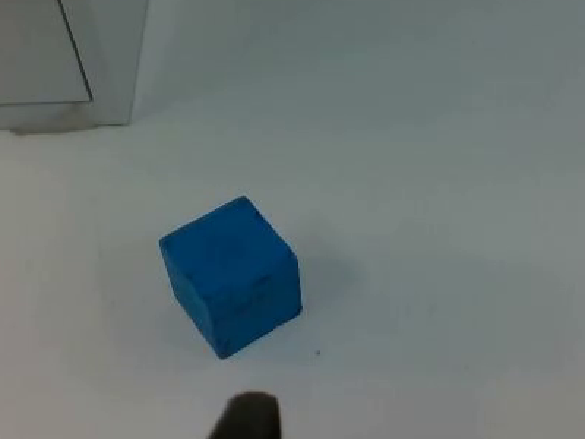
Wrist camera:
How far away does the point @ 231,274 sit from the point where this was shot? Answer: 417 millimeters.
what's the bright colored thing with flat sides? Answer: a blue cube
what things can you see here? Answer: a blue cube on a pale surface, part of a grey boxy object in the top left corner, and a blurry dark tip at the bottom edge.
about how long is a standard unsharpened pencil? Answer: about 19 cm
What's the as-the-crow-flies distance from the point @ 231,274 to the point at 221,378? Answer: 57 millimeters.
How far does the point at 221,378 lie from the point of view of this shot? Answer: 439 millimeters.
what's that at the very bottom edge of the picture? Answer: a blurry dark tip, probably part of the gripper
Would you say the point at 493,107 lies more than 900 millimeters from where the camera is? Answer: Nope.
